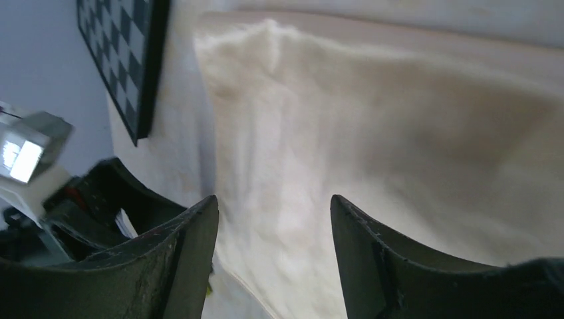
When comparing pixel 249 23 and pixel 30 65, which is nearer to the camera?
pixel 249 23

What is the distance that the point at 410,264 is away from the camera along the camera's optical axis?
0.066 meters

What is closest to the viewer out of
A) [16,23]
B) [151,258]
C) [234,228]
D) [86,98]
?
[151,258]

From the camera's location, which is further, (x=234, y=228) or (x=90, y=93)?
(x=90, y=93)

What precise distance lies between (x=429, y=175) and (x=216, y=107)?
0.184 meters

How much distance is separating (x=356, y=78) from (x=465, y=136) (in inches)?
2.38

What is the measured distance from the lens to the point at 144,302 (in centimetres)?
6.6

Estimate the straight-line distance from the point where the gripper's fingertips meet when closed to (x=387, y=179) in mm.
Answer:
61

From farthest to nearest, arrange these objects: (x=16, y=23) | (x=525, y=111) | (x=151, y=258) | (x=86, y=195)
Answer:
1. (x=16, y=23)
2. (x=86, y=195)
3. (x=525, y=111)
4. (x=151, y=258)

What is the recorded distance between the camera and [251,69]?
207 mm

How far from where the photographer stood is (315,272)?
0.207m

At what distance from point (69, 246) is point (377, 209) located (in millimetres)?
205

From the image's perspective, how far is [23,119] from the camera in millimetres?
190

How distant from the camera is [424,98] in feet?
0.429

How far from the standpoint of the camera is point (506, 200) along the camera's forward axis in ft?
0.377

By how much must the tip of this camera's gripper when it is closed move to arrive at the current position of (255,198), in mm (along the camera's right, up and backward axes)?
(-19, -11, -97)

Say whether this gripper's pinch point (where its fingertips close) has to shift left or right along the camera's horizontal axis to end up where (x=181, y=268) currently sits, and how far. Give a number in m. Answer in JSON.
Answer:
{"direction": "left", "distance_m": 0.028}

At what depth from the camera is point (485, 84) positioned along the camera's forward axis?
0.113 m

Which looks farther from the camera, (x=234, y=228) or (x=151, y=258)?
(x=234, y=228)

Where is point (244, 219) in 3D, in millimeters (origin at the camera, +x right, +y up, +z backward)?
(-35, -54, -265)

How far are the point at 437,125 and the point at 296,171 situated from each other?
0.098 metres

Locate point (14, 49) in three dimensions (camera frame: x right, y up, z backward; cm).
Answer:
(-45.1, 18.9, -48.0)

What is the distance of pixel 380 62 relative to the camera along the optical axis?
5.61 inches

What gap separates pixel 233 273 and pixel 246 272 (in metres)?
0.029

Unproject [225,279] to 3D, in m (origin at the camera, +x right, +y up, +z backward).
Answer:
(-0.063, -0.131, -0.319)

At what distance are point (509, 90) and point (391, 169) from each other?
0.195 ft

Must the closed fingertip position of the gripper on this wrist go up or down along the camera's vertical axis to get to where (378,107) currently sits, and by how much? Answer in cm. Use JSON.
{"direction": "up", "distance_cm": 4.8}
